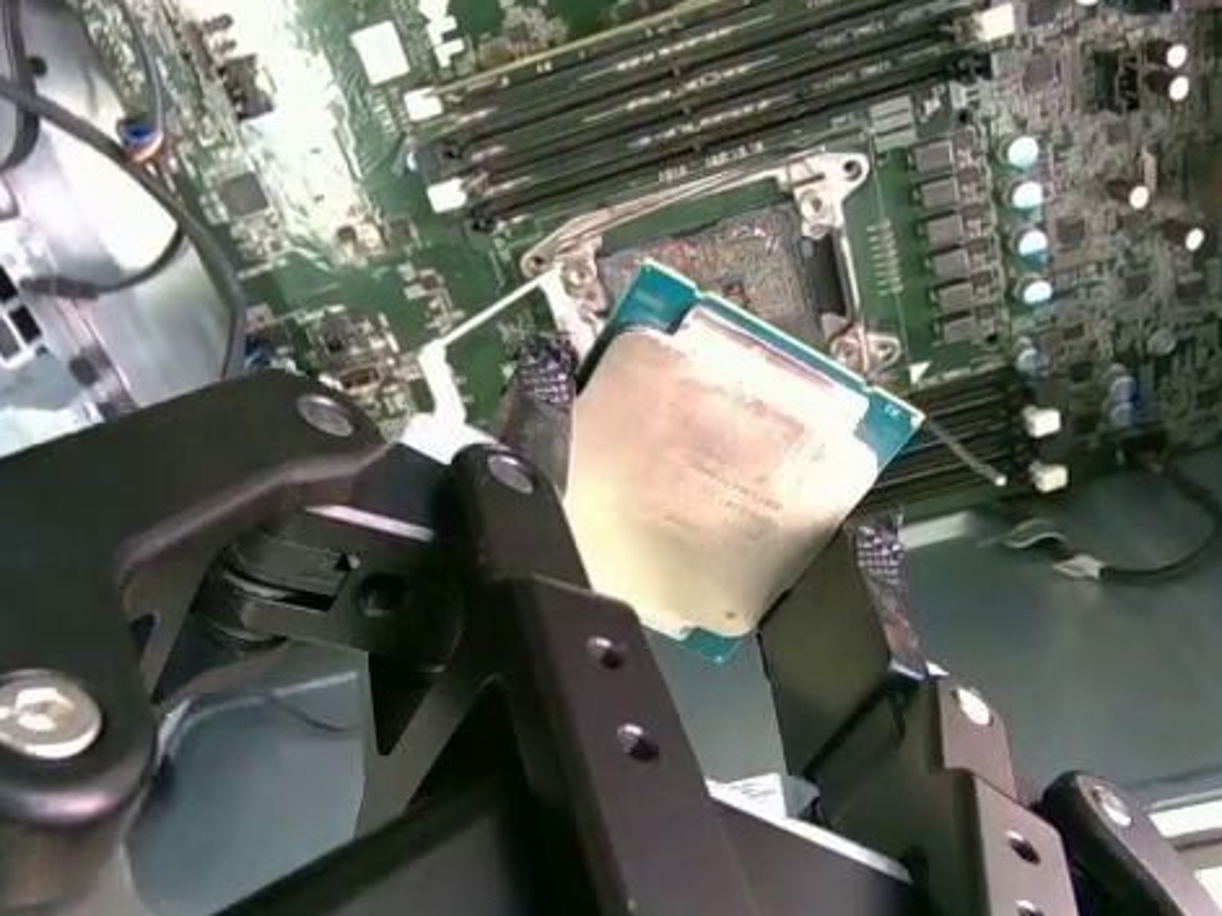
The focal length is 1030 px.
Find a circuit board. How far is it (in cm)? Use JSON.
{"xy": [919, 154], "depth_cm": 28.1}
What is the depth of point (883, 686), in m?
0.126
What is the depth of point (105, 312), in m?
0.330
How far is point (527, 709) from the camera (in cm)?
8.1
